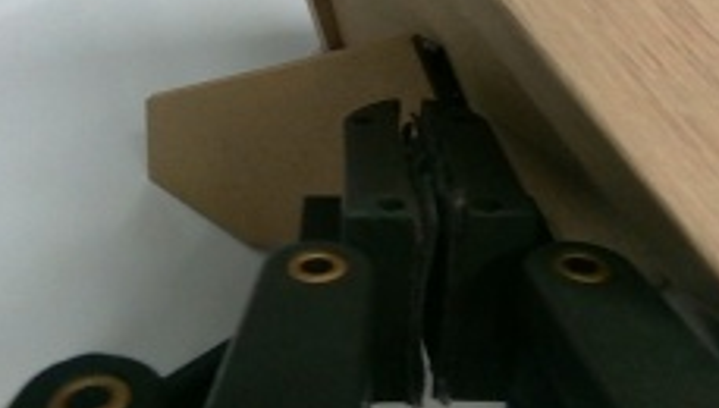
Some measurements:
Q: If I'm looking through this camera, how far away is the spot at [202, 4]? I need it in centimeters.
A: I'd say 20.0 centimeters.
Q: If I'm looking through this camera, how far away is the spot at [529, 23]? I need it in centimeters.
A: The spot at [529, 23] sits about 6.5 centimeters away.
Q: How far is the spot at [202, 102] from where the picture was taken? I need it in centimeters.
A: That's 15.0 centimeters.
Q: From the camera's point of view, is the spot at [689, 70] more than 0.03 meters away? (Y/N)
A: Y
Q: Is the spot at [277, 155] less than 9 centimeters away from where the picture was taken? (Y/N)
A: N
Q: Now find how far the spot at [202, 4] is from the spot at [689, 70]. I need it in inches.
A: It comes to 6.5 inches.
